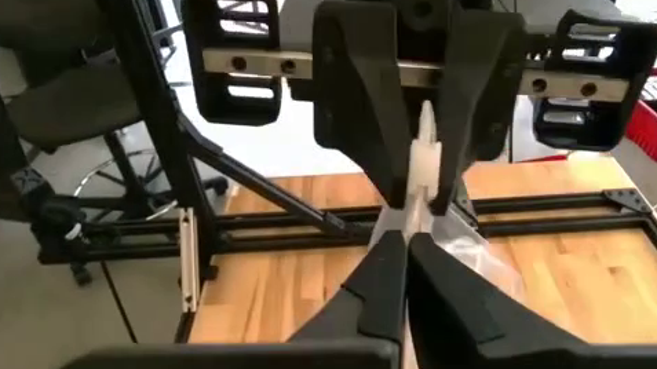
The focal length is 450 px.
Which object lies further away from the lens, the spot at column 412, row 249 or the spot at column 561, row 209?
spot at column 561, row 209
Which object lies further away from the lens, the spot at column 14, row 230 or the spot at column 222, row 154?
spot at column 14, row 230
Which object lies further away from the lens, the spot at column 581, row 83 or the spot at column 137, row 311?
spot at column 137, row 311
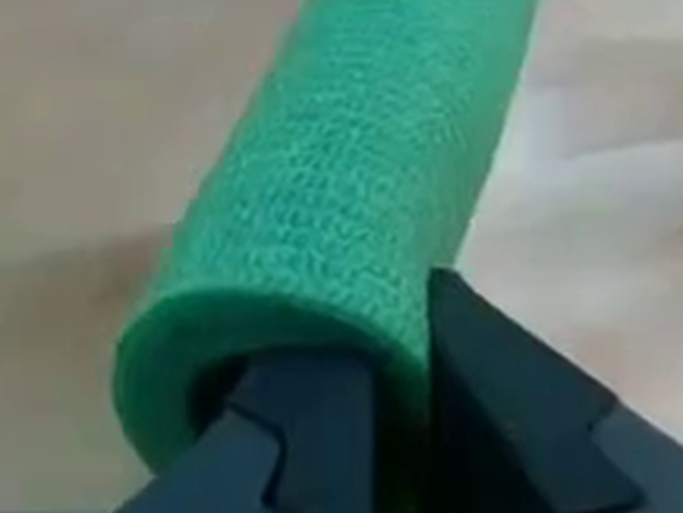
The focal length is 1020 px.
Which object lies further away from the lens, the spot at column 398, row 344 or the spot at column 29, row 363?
spot at column 29, row 363
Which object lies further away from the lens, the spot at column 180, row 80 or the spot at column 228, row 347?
spot at column 180, row 80
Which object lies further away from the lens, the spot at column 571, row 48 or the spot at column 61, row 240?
spot at column 571, row 48
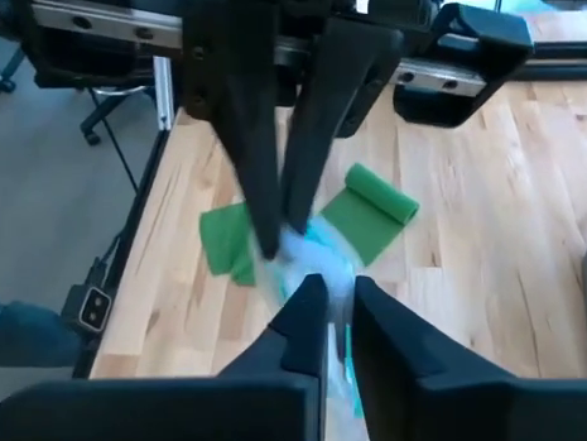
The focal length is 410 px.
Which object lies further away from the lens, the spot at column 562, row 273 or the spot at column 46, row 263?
spot at column 46, row 263
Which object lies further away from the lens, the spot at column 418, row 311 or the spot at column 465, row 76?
spot at column 418, row 311
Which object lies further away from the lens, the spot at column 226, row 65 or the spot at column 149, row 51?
spot at column 149, row 51
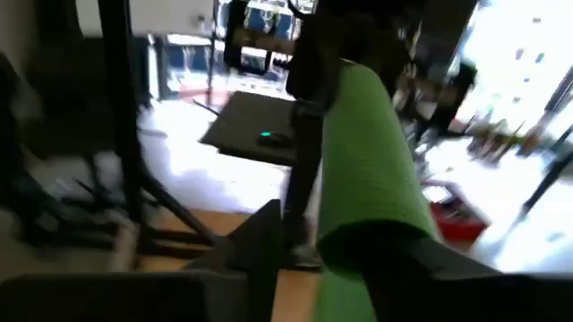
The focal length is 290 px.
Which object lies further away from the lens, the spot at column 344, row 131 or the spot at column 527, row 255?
spot at column 527, row 255
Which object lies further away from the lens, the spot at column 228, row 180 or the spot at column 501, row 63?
spot at column 501, row 63
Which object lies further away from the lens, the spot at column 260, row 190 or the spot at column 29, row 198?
spot at column 260, row 190
